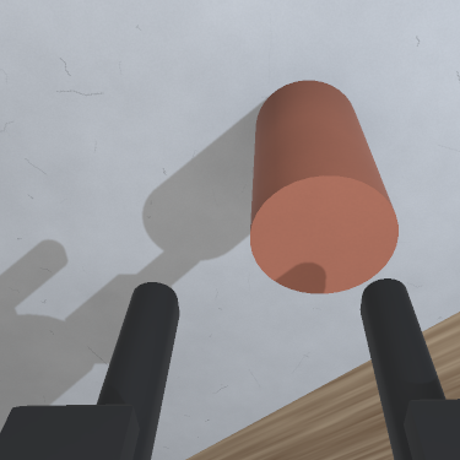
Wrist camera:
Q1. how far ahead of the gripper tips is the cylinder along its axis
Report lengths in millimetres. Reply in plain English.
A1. 24 millimetres forward.

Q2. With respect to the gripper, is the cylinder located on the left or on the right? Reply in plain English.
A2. For the cylinder, it's right.

